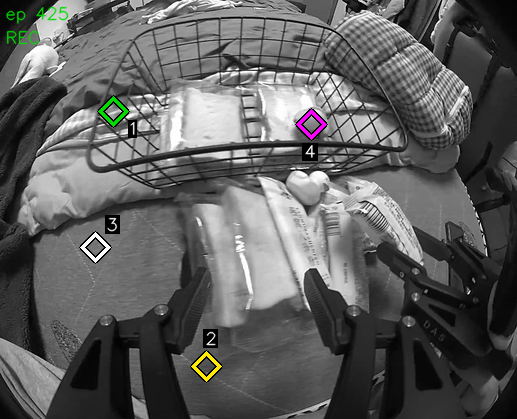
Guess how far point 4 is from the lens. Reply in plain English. Around 19.1 cm.
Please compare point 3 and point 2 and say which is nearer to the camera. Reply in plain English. Point 2 is closer to the camera.
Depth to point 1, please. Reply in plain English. About 22.2 cm.
